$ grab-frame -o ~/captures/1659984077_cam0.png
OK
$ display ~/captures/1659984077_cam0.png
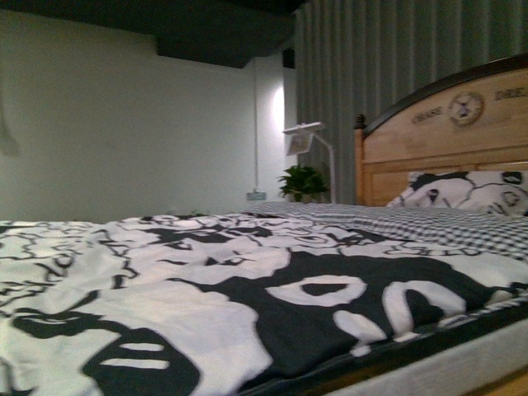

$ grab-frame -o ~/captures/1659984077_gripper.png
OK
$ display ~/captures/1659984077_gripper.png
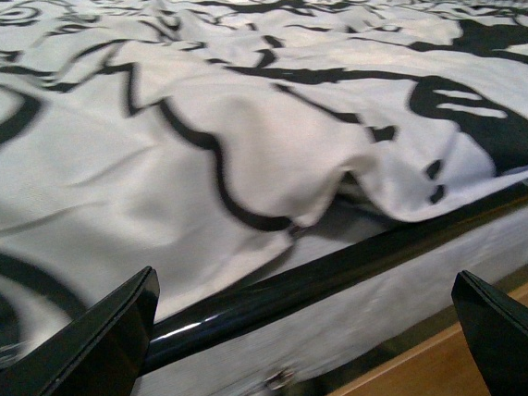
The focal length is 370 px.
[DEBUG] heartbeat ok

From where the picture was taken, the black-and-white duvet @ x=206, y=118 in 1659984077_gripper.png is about 15 centimeters away.
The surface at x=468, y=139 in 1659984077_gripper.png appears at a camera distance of 21 centimeters.
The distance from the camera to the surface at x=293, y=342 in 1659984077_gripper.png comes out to 17 centimeters.
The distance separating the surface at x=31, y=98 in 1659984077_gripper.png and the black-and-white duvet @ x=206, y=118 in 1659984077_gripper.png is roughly 8 centimeters.
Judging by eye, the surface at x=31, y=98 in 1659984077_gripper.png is 16 centimeters from the camera.
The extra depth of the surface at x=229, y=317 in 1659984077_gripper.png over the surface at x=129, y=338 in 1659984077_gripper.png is 7 centimeters.
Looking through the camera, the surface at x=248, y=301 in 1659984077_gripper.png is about 15 centimeters away.
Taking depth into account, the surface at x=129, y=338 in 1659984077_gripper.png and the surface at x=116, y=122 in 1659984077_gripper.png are 11 centimeters apart.
